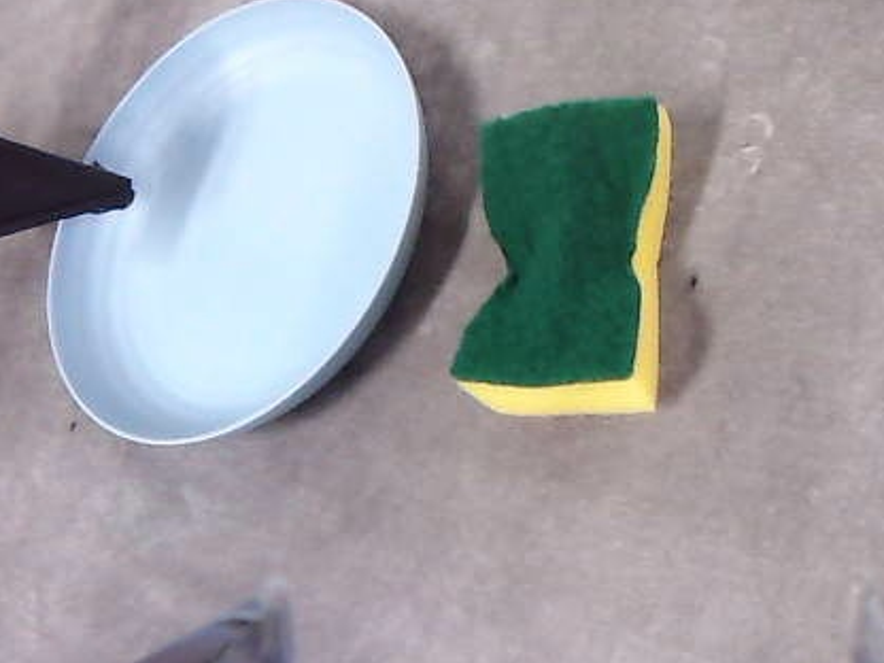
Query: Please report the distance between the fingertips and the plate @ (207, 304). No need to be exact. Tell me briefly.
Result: Around 13 inches, I'd say.
